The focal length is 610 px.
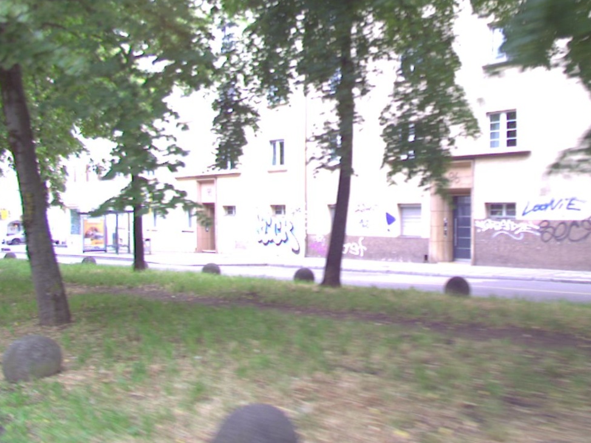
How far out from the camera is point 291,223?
2795 cm

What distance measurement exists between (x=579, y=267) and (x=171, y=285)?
475 inches

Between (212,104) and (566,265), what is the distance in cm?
1214

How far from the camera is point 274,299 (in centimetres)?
951

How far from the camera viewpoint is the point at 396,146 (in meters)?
9.08

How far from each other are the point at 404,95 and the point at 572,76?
13.0 feet

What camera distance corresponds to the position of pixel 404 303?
8221mm

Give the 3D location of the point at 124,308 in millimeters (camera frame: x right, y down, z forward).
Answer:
(-2372, 1206, 9116)

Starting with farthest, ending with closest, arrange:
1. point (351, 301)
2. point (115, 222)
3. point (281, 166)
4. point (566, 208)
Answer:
point (115, 222) > point (281, 166) > point (566, 208) > point (351, 301)

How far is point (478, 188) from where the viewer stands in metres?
20.3

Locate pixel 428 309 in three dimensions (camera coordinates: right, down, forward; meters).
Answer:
(1.71, 1.10, 7.62)

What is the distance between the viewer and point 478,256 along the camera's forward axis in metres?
20.4

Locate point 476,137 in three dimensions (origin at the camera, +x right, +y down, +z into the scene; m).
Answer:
(2.79, -1.27, 9.01)

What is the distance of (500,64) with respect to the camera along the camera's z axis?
3125mm

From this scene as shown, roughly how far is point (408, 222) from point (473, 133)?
46.8 feet

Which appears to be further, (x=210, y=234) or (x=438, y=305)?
(x=210, y=234)

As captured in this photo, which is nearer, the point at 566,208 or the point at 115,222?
the point at 566,208

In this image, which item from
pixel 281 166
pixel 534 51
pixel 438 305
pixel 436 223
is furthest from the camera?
pixel 281 166

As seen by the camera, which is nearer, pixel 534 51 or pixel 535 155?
pixel 534 51

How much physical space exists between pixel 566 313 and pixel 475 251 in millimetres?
13760

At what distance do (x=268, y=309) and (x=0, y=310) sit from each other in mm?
4246

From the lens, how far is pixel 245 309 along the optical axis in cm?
804

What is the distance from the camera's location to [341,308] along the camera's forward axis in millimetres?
8296
